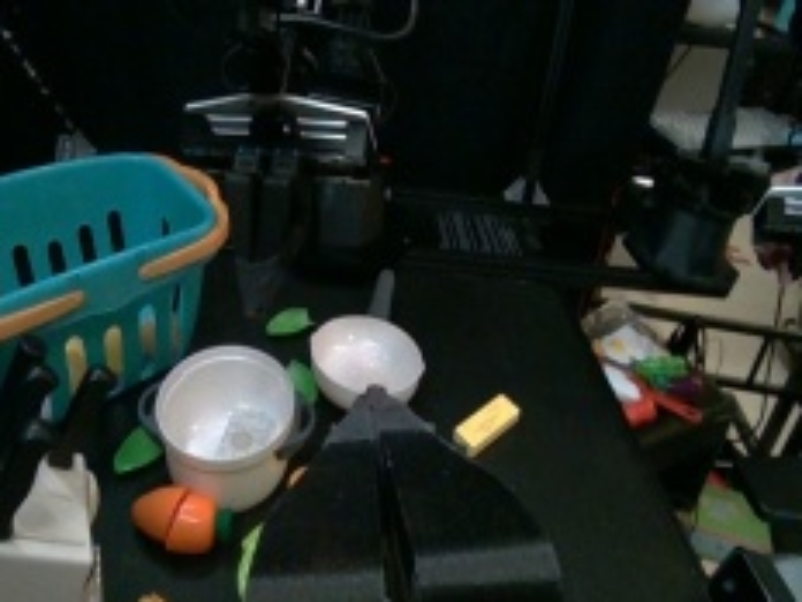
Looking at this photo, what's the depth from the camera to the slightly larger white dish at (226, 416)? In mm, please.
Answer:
481 millimetres
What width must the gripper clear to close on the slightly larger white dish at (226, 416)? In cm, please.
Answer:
11.4 centimetres
